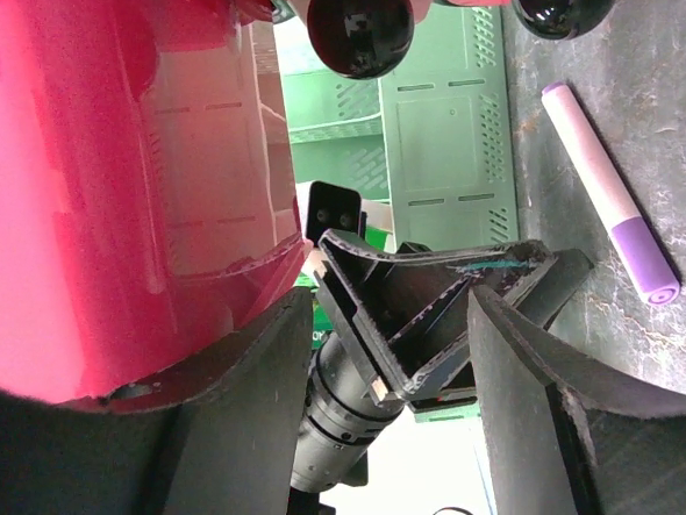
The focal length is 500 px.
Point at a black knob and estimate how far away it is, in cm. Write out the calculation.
Pixel: (362, 21)
Opposite edges: (307, 24), (413, 24)
Span in pixels = 413 - 307 = 106 px
Physical span: about 2.9 cm
Distance from the camera = focal length * physical span / span in pixels = 500 * 2.9 / 106 = 13.7 cm
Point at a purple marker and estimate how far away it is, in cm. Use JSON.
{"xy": [656, 283], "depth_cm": 16.2}
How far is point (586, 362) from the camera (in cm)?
8.8
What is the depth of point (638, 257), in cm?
16.9
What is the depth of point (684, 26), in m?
0.146
